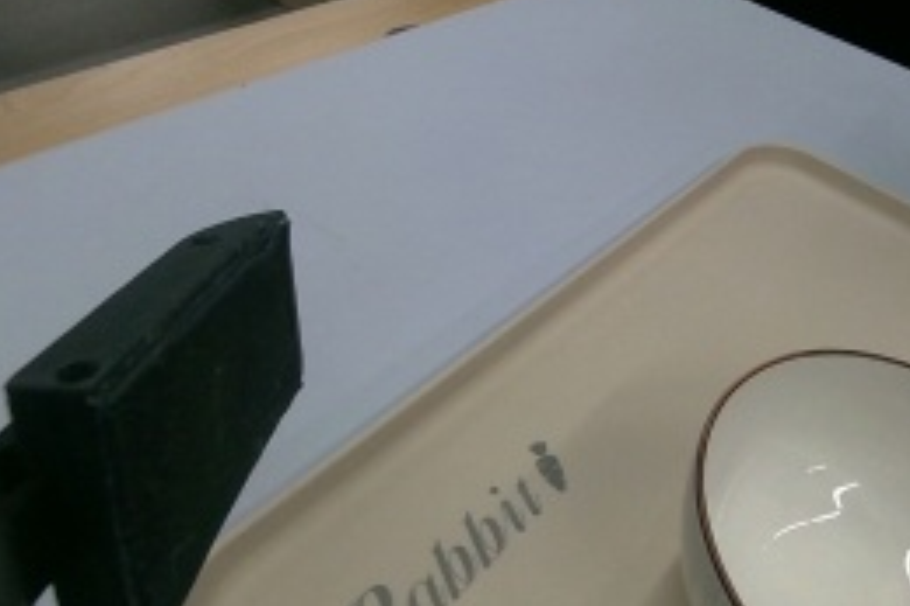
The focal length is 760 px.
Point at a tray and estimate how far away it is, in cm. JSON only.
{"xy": [491, 509], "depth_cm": 24.7}
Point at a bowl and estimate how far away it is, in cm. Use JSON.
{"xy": [883, 450], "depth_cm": 22.6}
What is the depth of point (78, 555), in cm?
6.1
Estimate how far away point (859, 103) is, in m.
0.517
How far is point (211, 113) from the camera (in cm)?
39.5
